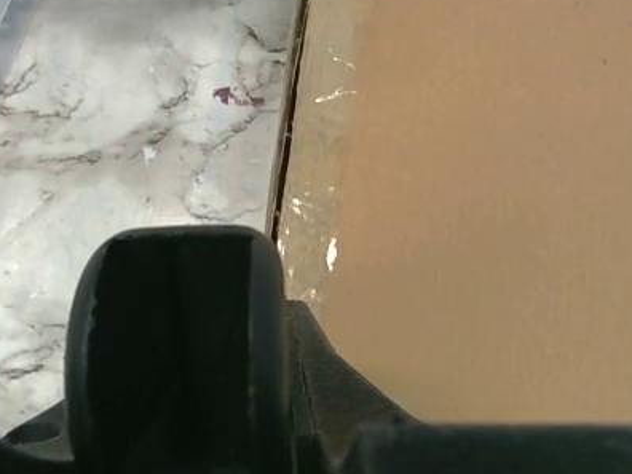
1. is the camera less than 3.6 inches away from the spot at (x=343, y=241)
nope
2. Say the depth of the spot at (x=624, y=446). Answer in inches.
About 1.4 inches.
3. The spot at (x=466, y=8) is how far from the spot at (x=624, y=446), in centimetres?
My estimate is 23.4 centimetres.
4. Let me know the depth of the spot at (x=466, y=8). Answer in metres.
About 0.243 metres from the camera.
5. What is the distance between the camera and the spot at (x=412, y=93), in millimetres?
Around 237 millimetres.
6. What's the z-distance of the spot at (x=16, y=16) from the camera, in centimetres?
Depth: 30.7 centimetres.
